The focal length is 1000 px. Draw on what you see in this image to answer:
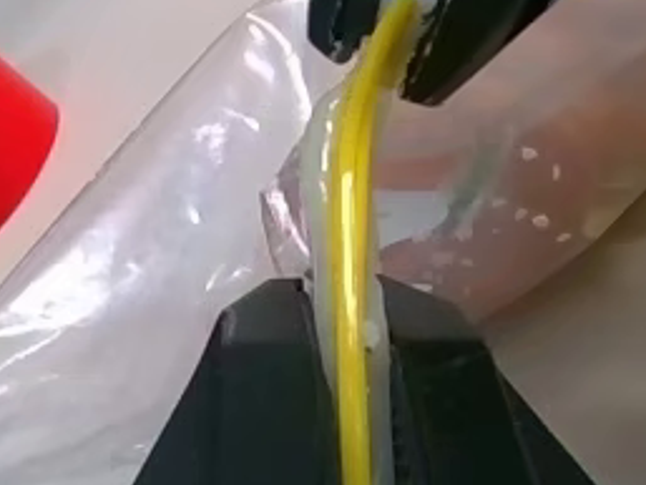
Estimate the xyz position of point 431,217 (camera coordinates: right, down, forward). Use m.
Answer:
(0.018, -0.004, 0.171)

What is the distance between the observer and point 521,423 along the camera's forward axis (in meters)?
0.072

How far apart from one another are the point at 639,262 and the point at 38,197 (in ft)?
0.919

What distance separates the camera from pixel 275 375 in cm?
7.2

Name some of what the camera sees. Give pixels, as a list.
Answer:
- clear plastic bag (104, 353)

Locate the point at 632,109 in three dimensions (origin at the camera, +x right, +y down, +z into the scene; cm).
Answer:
(5.4, -2.4, 18.1)

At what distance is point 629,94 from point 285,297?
0.386 ft

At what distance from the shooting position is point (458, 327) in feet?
0.257

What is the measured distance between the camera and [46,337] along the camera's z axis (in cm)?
15.6

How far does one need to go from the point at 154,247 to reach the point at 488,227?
0.058 meters

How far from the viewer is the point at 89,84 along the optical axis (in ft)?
1.451

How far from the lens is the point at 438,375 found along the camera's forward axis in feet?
0.241

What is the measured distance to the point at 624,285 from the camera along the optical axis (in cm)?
19.2

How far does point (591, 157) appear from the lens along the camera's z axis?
18.0 centimetres
